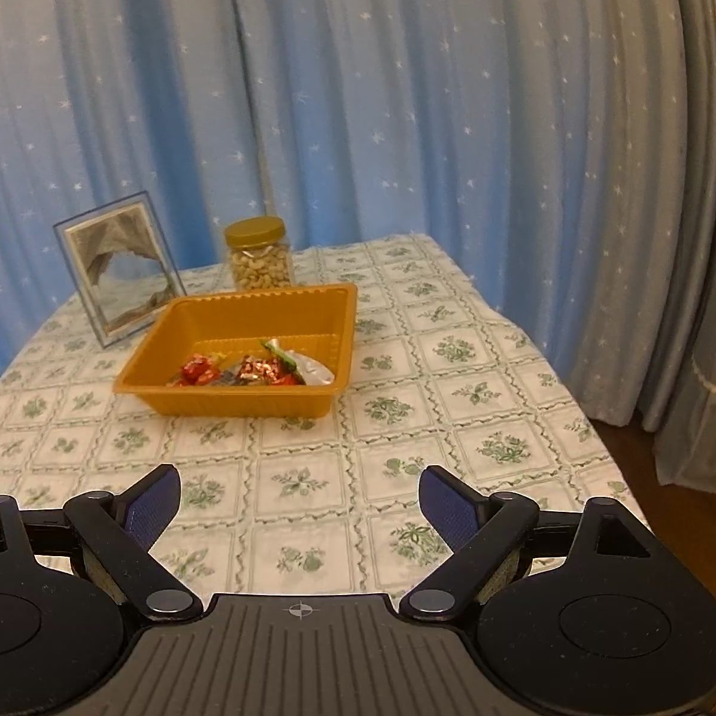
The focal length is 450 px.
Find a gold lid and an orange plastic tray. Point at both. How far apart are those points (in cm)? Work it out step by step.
Gold lid: pixel (255, 231), depth ≈ 64.7 cm
Orange plastic tray: pixel (158, 364), depth ≈ 57.0 cm
Difference across the image ≈ 23.1 cm
Depth difference = 64.7 - 57.0 = 7.7 cm
Straight-line distance = √(difference across the image² + depth difference²) = √(23.1² + 7.7²) = 24.3 cm
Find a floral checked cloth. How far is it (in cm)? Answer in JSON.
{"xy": [451, 394], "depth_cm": 48.6}
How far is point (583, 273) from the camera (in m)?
1.070
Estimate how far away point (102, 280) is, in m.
0.668
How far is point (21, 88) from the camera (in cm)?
71.3
